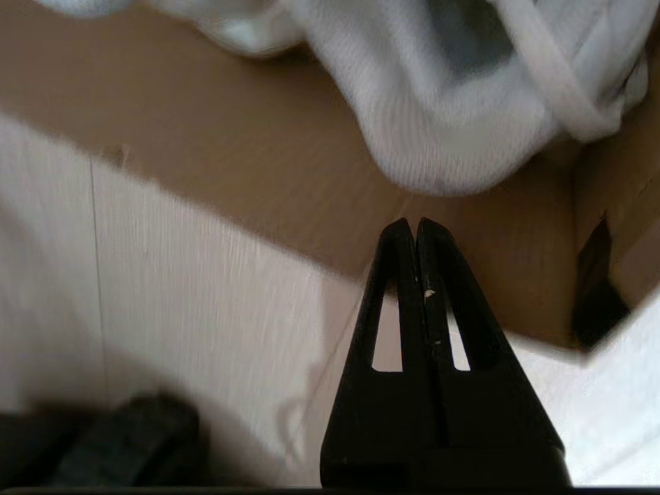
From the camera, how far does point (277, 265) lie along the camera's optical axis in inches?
10.99

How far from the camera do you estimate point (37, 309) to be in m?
0.44

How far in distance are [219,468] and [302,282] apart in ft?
1.03

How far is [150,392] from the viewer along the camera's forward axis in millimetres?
448

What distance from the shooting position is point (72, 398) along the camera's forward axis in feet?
1.74

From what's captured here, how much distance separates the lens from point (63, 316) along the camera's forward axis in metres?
0.43

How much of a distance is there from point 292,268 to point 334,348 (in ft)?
0.21

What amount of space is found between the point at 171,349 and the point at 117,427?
0.07 meters

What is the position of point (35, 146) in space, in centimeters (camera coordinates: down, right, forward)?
(-6.6, -19.0, 31.2)

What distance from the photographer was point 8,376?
0.56 metres

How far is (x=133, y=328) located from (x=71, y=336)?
3.86 inches

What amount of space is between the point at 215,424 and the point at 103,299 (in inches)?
6.01

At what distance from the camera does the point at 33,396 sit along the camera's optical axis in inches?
22.47

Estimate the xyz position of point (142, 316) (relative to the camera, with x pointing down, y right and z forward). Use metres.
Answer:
(0.055, -0.148, 0.373)

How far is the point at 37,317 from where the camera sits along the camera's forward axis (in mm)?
452

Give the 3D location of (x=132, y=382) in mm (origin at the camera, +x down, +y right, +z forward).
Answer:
(130, -188, 450)

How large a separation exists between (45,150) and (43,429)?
11.67 inches

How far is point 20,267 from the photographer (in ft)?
1.34
